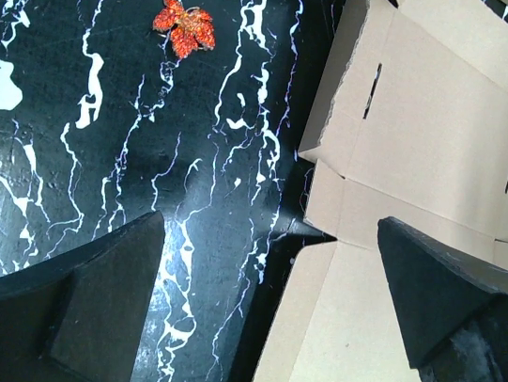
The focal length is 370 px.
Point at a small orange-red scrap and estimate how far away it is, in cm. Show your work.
Location: (192, 36)
Endpoints: (155, 17), (214, 44)
Span in pixels = √((214 - 155)² + (44 - 17)²) = 65 px
Actual span ≈ 4.6 cm
Distance from the camera = focal length × actual span / span in pixels = 370 × 4.6 / 65 = 26.2 cm
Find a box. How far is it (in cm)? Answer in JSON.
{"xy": [439, 127], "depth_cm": 41.1}
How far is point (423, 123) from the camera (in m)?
0.399
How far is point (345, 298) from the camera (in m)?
0.361
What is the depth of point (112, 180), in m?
0.260
